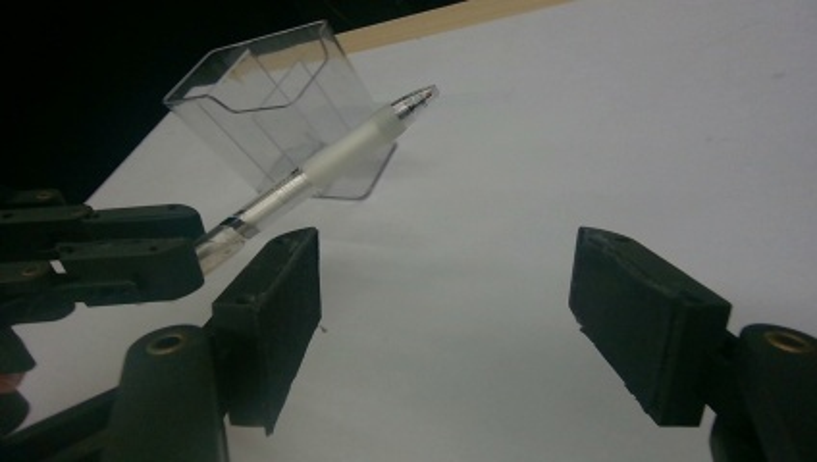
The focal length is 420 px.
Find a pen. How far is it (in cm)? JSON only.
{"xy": [220, 245], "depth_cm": 16.1}
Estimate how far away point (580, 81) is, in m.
0.273
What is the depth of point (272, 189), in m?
0.157
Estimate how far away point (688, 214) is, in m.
0.191
